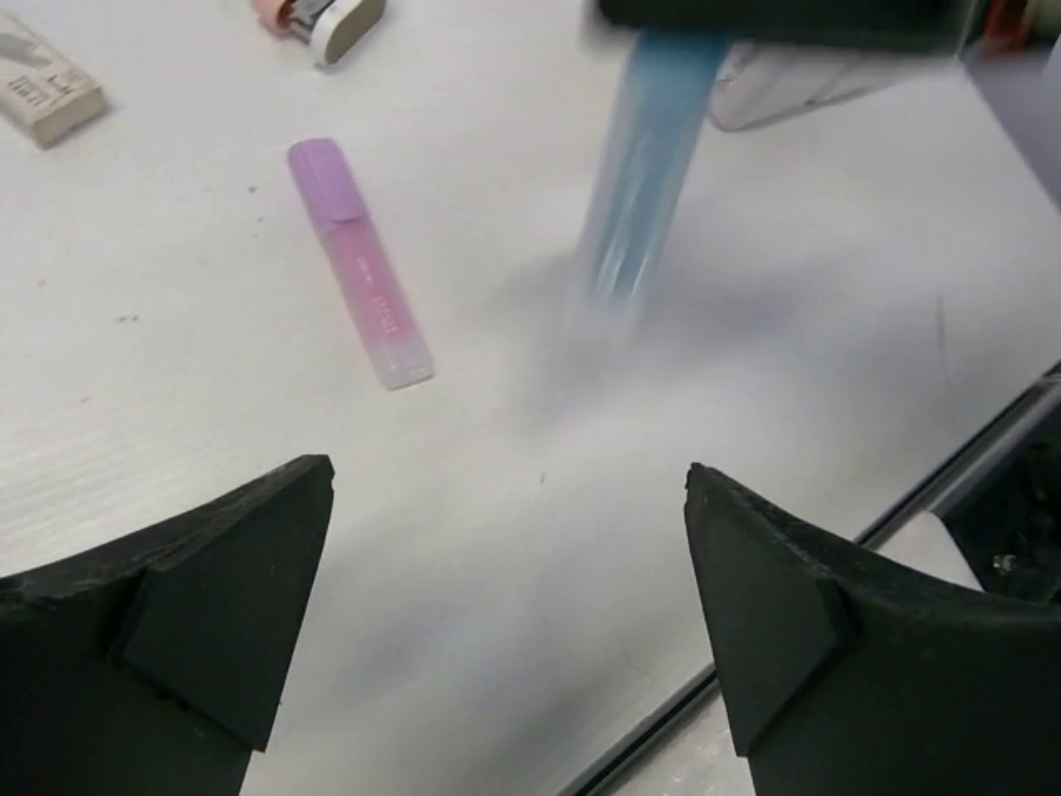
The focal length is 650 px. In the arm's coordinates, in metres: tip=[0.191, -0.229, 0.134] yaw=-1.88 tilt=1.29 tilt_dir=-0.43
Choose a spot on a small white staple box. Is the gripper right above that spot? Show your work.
Small white staple box: at (50, 98)
Where the gripper would land: (393, 552)
Error right in the image ≈ -0.149 m
Error up in the image ≈ 0.156 m
Image right, in the arm's axes = (cos(yaw), sin(yaw)) = (cos(-1.88), sin(-1.88)) = (-0.304, -0.953)
Image up, in the arm's axes = (-sin(yaw), cos(yaw)) = (0.953, -0.304)
Move = error right × image right + error up × image up = -0.149 × (-0.304, -0.953) + 0.156 × (0.953, -0.304) = (0.194, 0.095) m
Target = tip + move = (0.191, -0.229) + (0.194, 0.095) = (0.385, -0.134) m
Length of the move = √(0.194² + 0.095²) = 0.216 m
Lined up (within 0.02 m)? 0.216 ≥ 0.02, so no
